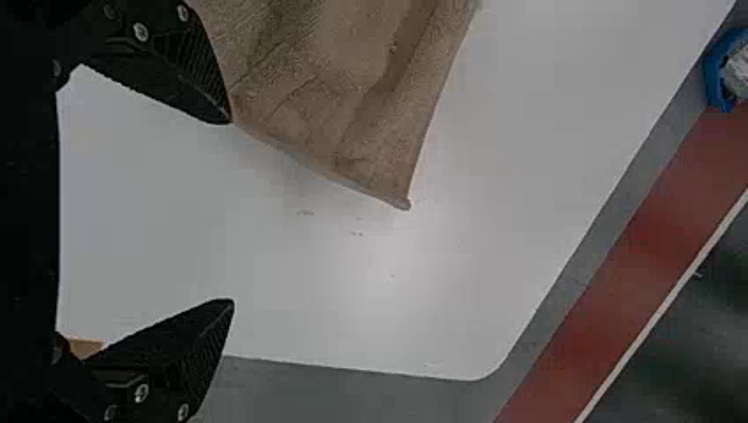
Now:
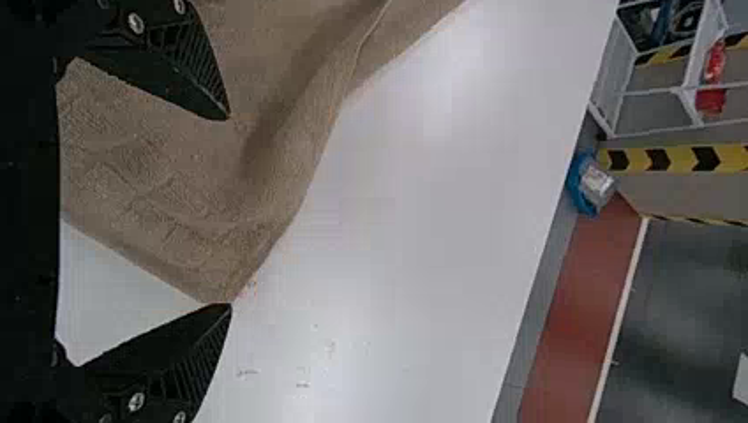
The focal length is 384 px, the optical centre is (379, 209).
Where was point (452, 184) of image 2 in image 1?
[551, 34]
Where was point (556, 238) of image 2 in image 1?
[667, 134]
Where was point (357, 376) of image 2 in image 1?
[412, 233]
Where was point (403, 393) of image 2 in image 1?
[457, 258]
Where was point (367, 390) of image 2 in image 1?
[421, 248]
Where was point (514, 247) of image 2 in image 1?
[613, 124]
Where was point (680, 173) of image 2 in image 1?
out of view
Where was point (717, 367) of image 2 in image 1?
out of view
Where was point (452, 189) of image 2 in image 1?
[550, 41]
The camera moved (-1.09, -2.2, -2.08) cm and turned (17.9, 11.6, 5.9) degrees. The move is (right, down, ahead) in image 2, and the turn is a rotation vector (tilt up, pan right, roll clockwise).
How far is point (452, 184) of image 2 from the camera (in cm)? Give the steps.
Same point in image 1: (551, 34)
Lens distortion: small
Corrected for the turn = (551, 34) rotated by (-17.9, -11.6, -5.9) degrees = (443, 160)
Shift in y = 160 − 184 = -24 px
Pixels from centre = 160 − 209 = -49 px
Depth = (focal length × move down − pixels from centre × move ahead) / shift = (384 × (-2.2) − (-49) × (-2.08)) / (-24) = (-844.8 − 101.92) / (-24) = -946.72 / (-24) = 39.4 cm
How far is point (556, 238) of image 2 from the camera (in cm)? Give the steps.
Same point in image 1: (667, 134)
Lens distortion: small
Corrected for the turn = (667, 134) rotated by (-17.9, -11.6, -5.9) degrees = (554, 235)
Shift in y = 235 − 238 = -3 px, too small to triangulate
Estimated depth ≈ 201.4 cm
